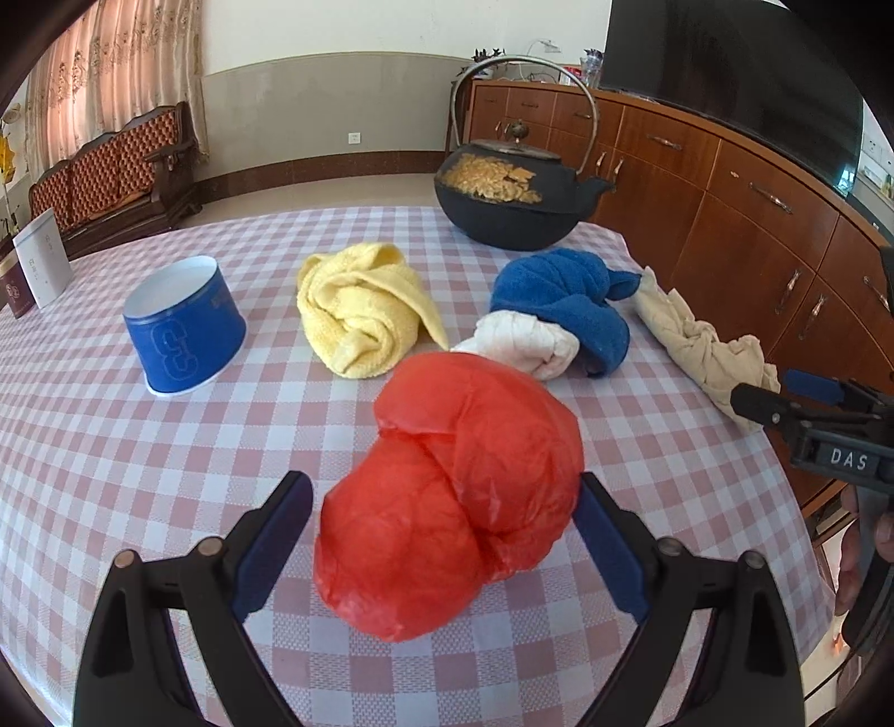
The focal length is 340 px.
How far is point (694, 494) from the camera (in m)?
0.136
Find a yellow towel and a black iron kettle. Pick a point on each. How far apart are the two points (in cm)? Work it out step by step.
Yellow towel: at (364, 301), depth ≈ 16.3 cm
Black iron kettle: at (510, 195), depth ≈ 24.0 cm
Difference across the image ≈ 14.4 cm
Depth difference = 24.0 - 16.3 = 7.7 cm
Distance = √(difference across the image² + depth difference²) = √(14.4² + 7.7²) = 16.3 cm
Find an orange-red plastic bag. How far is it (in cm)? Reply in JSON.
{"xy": [464, 490], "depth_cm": 8.7}
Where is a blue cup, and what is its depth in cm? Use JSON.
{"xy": [184, 324], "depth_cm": 14.4}
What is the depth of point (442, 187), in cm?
27.3
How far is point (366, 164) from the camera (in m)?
2.069
